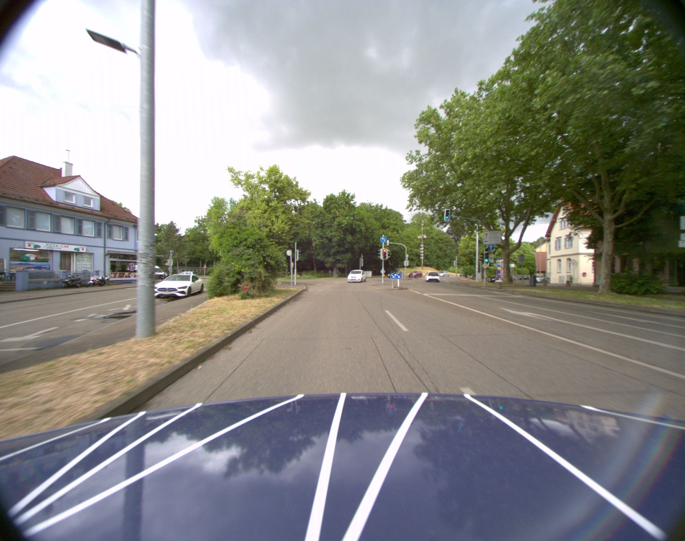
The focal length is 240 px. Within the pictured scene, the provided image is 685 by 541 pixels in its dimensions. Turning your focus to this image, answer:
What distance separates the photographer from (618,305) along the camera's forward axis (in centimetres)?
1111

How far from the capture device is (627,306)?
10763mm

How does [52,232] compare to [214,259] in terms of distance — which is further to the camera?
[214,259]

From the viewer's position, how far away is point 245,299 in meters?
10.9

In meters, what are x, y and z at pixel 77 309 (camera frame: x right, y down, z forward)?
(-12.05, 1.64, 10.88)

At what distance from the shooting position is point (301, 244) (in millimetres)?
57014

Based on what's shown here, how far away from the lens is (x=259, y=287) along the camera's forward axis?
38.7ft

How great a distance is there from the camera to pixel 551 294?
49.2 feet

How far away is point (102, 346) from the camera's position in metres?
5.27

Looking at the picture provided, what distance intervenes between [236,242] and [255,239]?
0.91 metres

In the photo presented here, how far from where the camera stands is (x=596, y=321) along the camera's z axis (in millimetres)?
7708

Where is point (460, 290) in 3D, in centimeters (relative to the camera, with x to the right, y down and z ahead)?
(943, 139, 1947)

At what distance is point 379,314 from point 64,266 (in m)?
31.1

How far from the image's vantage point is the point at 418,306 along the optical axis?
1043cm

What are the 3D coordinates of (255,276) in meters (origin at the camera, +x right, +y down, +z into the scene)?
(-4.16, 0.14, 11.39)

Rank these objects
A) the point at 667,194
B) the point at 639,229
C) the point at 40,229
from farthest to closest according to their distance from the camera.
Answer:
the point at 40,229, the point at 639,229, the point at 667,194

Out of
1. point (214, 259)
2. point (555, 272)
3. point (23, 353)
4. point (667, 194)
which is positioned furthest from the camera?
point (214, 259)

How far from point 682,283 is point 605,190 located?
1150cm

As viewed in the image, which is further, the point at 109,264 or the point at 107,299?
the point at 109,264

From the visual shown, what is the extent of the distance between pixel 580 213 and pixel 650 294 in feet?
21.3

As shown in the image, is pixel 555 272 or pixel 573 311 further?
pixel 555 272

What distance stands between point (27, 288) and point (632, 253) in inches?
1578

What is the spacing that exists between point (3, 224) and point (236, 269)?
23.2 metres
